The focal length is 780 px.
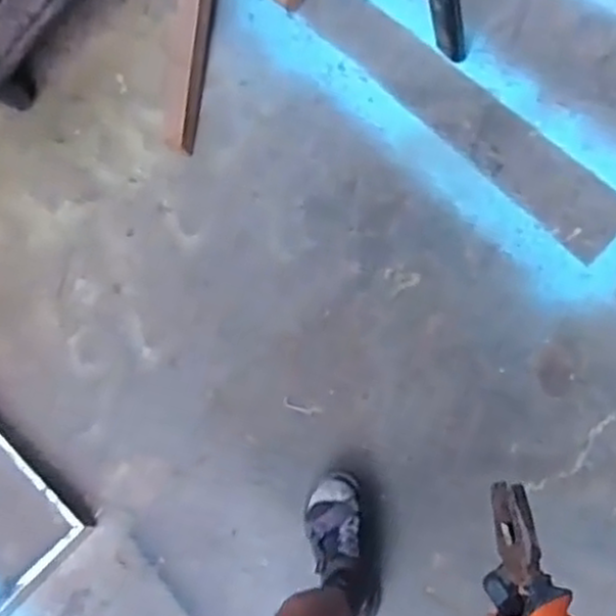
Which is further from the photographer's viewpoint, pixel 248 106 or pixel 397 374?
pixel 248 106

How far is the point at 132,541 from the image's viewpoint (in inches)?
50.21

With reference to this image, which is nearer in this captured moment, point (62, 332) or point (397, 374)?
point (397, 374)

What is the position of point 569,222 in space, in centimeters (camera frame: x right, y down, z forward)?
(45.2, -14.5, 130.8)

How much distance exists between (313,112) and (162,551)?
804 millimetres

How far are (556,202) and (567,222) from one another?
4.0 cm

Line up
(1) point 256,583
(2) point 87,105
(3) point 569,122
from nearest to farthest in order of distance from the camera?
1. (1) point 256,583
2. (3) point 569,122
3. (2) point 87,105

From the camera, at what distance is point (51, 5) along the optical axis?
136.7 cm

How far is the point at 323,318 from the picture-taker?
4.342 ft

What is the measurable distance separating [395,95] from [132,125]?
1.583 feet

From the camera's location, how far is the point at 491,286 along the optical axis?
1.306 m

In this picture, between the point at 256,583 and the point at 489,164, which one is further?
the point at 489,164

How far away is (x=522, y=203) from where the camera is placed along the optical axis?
133.1cm

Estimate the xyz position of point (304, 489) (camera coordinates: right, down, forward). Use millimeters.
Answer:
(-2, 297, 1245)

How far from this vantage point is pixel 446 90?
4.582 ft

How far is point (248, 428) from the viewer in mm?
1301

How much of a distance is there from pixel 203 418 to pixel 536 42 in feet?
2.922

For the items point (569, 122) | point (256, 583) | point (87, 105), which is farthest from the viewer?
point (87, 105)

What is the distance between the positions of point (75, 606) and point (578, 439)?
2.818 feet

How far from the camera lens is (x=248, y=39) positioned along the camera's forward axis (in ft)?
4.882

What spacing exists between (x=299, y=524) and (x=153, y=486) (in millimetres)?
257

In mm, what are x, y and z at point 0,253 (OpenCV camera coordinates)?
(-542, -91, 1472)

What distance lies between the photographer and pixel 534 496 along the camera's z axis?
118.7 cm
